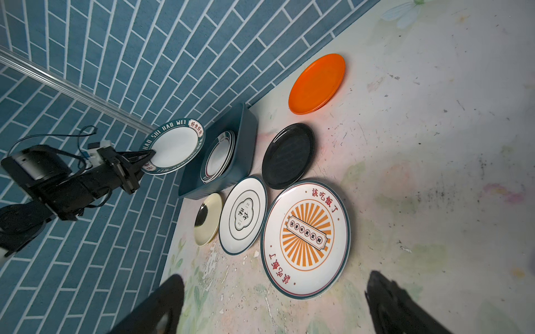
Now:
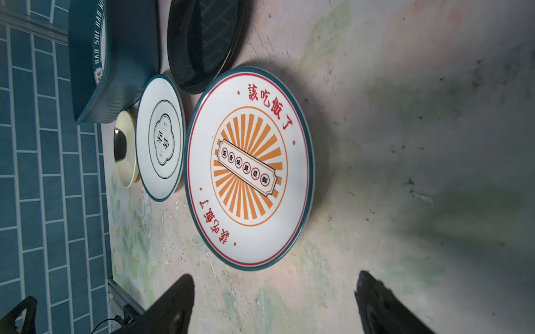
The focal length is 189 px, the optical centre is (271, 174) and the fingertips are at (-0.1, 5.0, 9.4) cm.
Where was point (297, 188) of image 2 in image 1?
[340, 245]
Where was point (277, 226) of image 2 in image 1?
[326, 268]
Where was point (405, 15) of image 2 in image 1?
[388, 171]
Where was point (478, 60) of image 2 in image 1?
[418, 191]
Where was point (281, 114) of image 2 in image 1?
[331, 204]
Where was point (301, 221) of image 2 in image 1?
[343, 261]
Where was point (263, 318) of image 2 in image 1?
out of view
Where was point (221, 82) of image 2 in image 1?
[297, 185]
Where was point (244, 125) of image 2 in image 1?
[307, 208]
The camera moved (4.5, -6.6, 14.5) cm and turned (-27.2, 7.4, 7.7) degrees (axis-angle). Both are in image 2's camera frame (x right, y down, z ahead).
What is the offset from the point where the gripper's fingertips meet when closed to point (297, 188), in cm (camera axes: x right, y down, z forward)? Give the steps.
In image 1: (340, 245)
Lens distortion: small, but non-square pixels can throw off triangulation
Depth by eye ≈ 15.2 cm
Right of the camera = (x - centre x) × depth / focal length = (297 - 271) × 15.2 / 189 = 2.1 cm
Down from the camera = (y - centre y) × depth / focal length = (188 - 174) × 15.2 / 189 = 1.1 cm
From the fingertips = (right, down, depth) - fingertips = (2.1, 1.1, 15.2) - (-0.1, 5.0, 9.4) = (2.2, -3.9, 5.8) cm
Would the fingertips close on that exact spot? no
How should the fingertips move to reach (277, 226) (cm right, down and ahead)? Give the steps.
In image 1: (326, 268)
Lens distortion: small, but non-square pixels can throw off triangulation
Depth by eye ≈ 16.8 cm
Right of the camera ≈ 0.5 cm
Down from the camera ≈ 4.3 cm
From the fingertips = (right, down, depth) - fingertips = (0.5, 4.3, 16.8) - (-0.1, 5.0, 9.4) = (0.6, -0.7, 7.4) cm
Would the fingertips close on that exact spot? no
